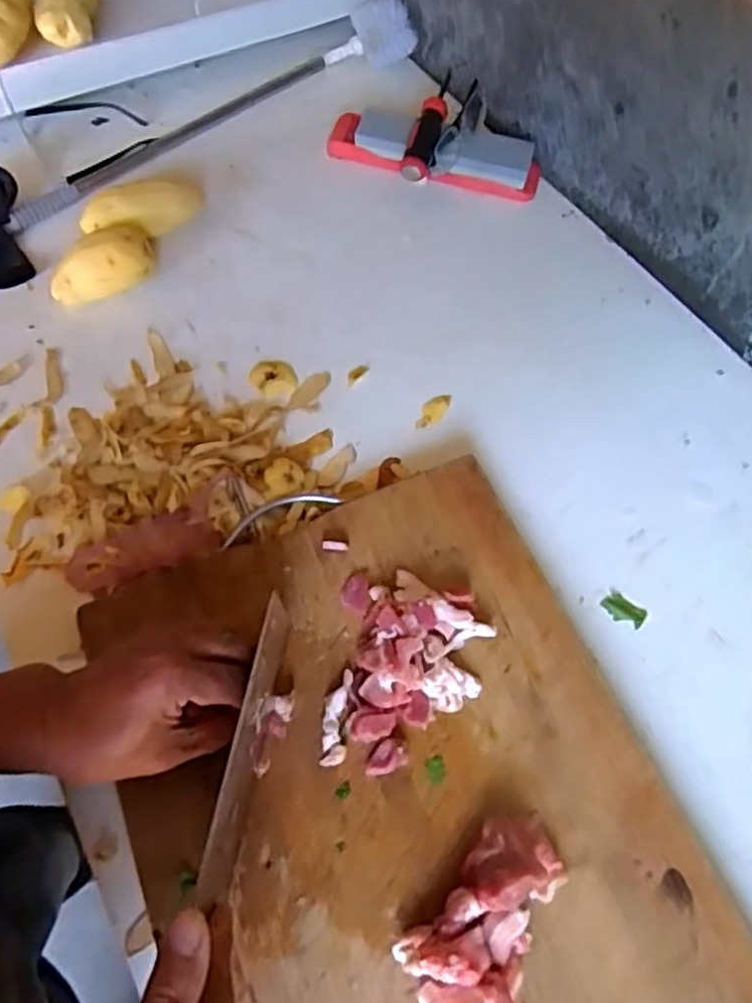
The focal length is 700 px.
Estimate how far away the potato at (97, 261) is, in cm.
67.5
